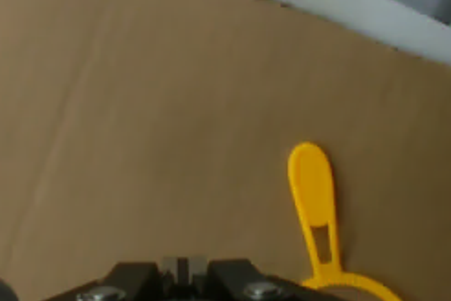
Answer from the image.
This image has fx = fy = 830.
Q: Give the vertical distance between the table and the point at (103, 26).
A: 0.0 centimetres
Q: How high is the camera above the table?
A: 33.1 centimetres
